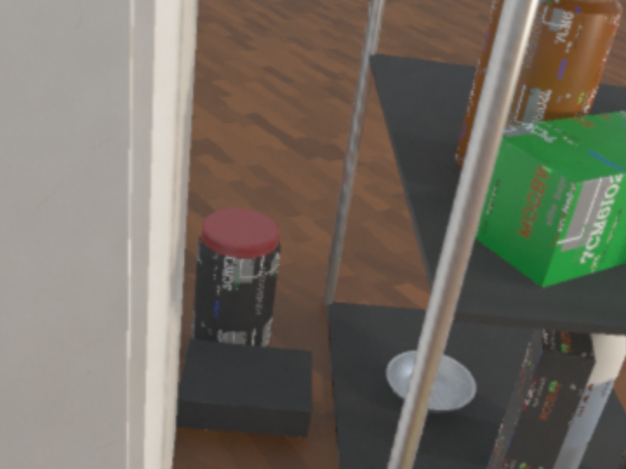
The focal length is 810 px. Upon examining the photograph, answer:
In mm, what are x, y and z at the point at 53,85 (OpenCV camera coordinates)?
(-72, -41, 235)

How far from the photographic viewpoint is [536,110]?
0.508 metres

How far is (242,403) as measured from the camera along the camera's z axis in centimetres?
71.6

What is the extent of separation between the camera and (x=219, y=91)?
146.0 centimetres

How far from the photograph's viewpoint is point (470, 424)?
2.521 feet

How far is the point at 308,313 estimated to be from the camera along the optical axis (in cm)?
90.6

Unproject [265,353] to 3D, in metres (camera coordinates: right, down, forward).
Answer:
(-0.045, 0.115, 0.782)

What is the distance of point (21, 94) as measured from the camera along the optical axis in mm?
236

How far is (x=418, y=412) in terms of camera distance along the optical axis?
17.23 inches

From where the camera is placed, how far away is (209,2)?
1.942m

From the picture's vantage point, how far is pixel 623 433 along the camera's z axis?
78.4 centimetres

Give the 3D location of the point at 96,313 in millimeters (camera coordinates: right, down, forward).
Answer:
(-72, 27, 275)
